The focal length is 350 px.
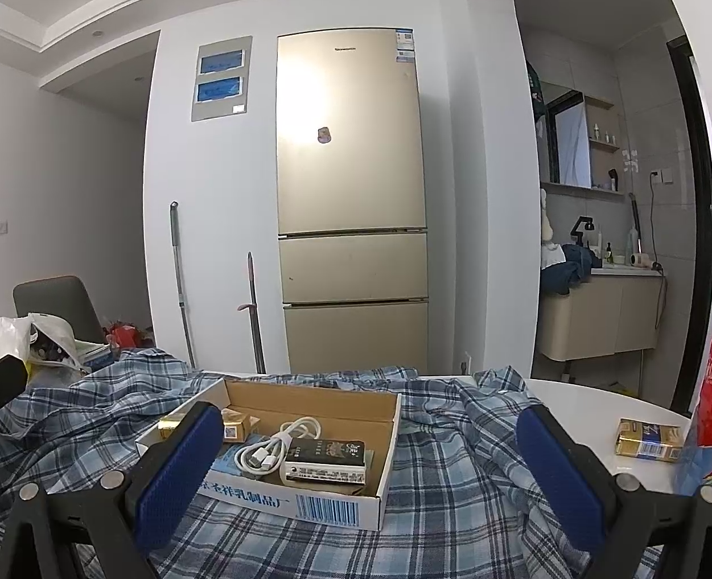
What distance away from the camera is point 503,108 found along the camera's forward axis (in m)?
1.18

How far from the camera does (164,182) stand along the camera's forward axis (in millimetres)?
1657

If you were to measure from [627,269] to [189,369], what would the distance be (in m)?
1.81

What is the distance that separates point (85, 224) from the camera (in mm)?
2434

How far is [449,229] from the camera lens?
5.569 ft

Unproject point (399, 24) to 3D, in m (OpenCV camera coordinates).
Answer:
(0.224, -1.470, 1.520)

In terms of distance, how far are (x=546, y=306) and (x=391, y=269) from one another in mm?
726

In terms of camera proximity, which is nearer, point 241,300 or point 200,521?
point 200,521

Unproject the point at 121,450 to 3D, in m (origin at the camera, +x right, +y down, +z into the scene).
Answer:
(-0.278, 0.184, 0.311)

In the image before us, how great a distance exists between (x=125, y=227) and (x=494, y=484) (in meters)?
3.78

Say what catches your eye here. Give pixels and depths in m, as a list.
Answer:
- gold pack [647, 440]: 0.244 m

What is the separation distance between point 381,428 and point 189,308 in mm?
1665

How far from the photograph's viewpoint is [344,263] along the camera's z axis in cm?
121.3

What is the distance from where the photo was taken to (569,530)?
0.195ft

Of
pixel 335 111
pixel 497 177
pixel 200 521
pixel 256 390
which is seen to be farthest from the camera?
pixel 497 177

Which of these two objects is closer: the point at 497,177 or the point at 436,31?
the point at 497,177

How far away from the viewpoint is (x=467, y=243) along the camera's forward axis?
4.966 feet

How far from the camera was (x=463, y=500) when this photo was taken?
0.25 m
